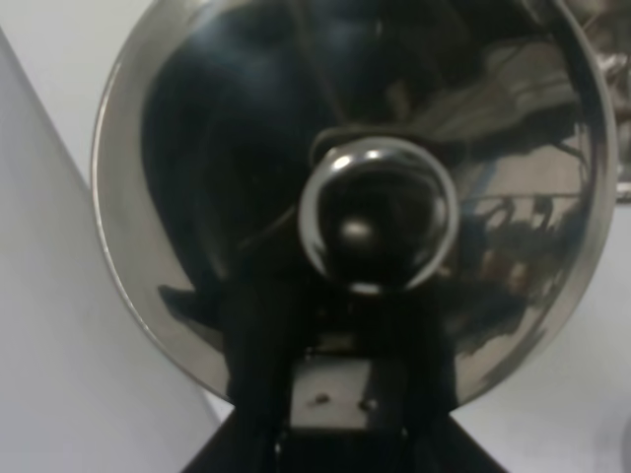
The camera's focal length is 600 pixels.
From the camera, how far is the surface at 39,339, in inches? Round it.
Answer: About 15 inches
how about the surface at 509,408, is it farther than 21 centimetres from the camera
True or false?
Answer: True
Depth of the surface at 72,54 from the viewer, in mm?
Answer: About 357 millimetres
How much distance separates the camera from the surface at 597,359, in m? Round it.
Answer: About 0.24 metres
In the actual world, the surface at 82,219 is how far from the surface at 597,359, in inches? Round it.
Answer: About 13 inches
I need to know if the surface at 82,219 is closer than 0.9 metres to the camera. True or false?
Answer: True
